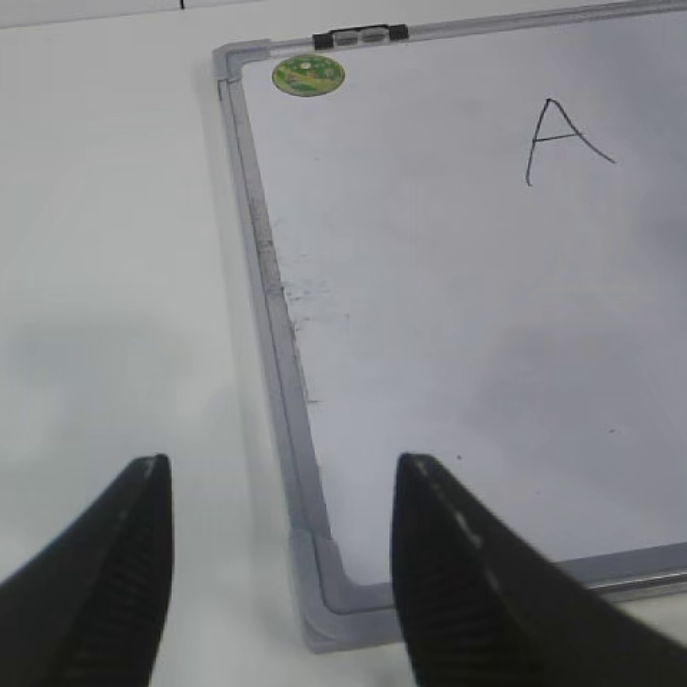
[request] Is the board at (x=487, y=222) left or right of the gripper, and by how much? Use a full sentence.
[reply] The lateral move that lines the hand up with the board is 5.2 inches right.
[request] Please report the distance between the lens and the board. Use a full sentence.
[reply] The distance from the camera to the board comes out to 17.3 inches.
